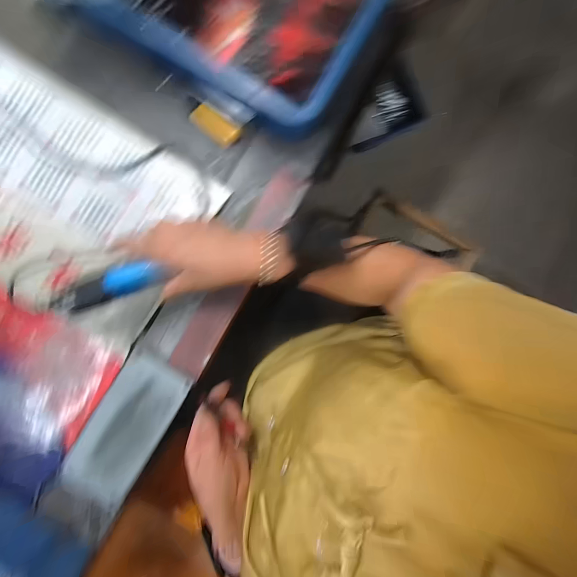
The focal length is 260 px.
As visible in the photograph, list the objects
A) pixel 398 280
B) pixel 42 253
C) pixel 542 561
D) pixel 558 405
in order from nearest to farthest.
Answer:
pixel 542 561 → pixel 558 405 → pixel 398 280 → pixel 42 253

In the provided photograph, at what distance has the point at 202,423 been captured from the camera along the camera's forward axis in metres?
0.31

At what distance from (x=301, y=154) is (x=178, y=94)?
189 mm

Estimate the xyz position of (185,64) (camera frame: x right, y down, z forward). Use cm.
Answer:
(-12.4, -27.2, 31.9)

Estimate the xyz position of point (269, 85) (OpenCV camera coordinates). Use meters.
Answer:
(-0.022, -0.236, 0.305)

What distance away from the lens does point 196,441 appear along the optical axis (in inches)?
12.10

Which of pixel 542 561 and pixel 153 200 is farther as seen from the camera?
pixel 153 200

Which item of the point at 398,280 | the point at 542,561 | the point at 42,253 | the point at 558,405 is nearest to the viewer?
the point at 542,561

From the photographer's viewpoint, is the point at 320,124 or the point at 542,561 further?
the point at 320,124

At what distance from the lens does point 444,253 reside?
0.73 meters

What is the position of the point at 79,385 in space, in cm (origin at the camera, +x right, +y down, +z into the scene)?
(-28.9, 13.5, 36.3)

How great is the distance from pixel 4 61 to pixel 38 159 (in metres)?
0.14

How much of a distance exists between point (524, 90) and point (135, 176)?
2106 millimetres

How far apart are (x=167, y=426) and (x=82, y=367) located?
14.5 cm

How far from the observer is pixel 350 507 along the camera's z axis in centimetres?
18.6

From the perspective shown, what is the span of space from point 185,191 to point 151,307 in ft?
0.55

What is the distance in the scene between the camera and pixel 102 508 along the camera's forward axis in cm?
36.0

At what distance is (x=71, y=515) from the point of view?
0.36 m

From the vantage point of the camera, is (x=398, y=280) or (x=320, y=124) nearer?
(x=398, y=280)

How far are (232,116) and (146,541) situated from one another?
1.00 meters

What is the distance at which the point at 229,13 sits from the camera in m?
0.37

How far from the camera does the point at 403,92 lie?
0.96 m

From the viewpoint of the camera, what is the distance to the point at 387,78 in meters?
0.94
